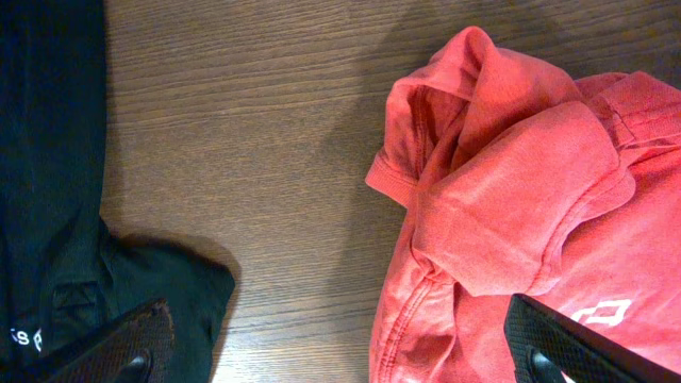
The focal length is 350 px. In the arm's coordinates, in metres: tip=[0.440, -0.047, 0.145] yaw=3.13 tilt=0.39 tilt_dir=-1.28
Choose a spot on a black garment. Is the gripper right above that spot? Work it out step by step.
Black garment: pixel (77, 280)
Going straight down, the gripper lands at: (366, 221)
Error right in the image ≈ -0.211 m
Error up in the image ≈ -0.046 m
Image right, in the arm's axes = (cos(yaw), sin(yaw)) = (cos(3.13), sin(3.13)) = (-1.000, 0.012)
Image up, in the arm's axes = (-sin(yaw), cos(yaw)) = (-0.012, -1.000)
Move = error right * image right + error up * image up = -0.211 * (-1.000, 0.012) + (-0.046) * (-0.012, -1.000) = (0.212, 0.043) m
Goal = tip + move = (0.440, -0.047) + (0.212, 0.043) = (0.652, -0.004) m
Length of the move = sqrt(0.212^2 + 0.043^2) = 0.216 m
Lined up (within 0.02 m)? 0.216 >= 0.02, so no
